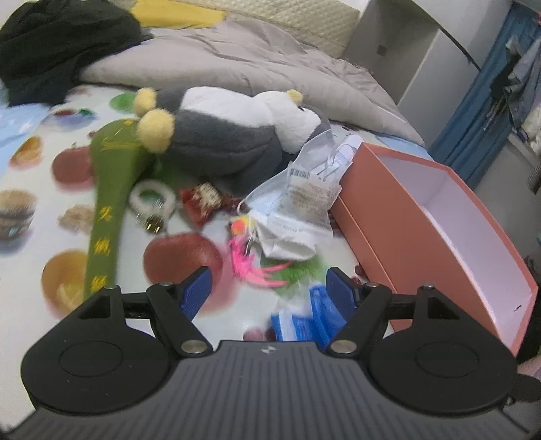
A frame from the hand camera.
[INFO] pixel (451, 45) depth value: 50 in
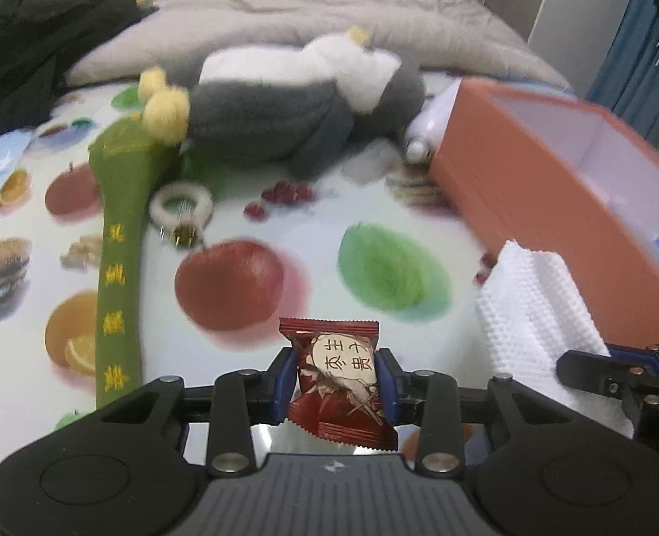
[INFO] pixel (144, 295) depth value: 10 in
